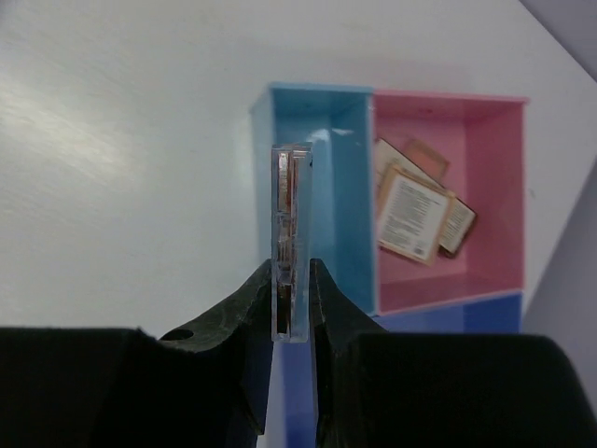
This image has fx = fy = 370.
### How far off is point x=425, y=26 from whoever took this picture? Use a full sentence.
Seen from the camera, point x=425, y=26 lies at a depth of 35 centimetres.

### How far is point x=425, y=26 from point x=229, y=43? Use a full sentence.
Between point x=425, y=26 and point x=229, y=43, the distance is 19 centimetres.

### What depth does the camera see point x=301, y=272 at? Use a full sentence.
Measured from the camera, point x=301, y=272 is 12 centimetres away.

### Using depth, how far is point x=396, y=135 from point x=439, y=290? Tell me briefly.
Straight-line distance, point x=396, y=135 to point x=439, y=290: 14 centimetres.

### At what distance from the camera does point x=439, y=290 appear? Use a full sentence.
From the lens, point x=439, y=290 is about 32 centimetres away.

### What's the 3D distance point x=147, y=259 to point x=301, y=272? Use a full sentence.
The direct distance between point x=147, y=259 and point x=301, y=272 works out to 21 centimetres.

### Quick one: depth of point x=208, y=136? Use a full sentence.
The depth at point x=208, y=136 is 29 centimetres.

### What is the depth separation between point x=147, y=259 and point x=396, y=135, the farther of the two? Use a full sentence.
Relative to the camera, point x=396, y=135 is deeper than point x=147, y=259 by 4 centimetres.

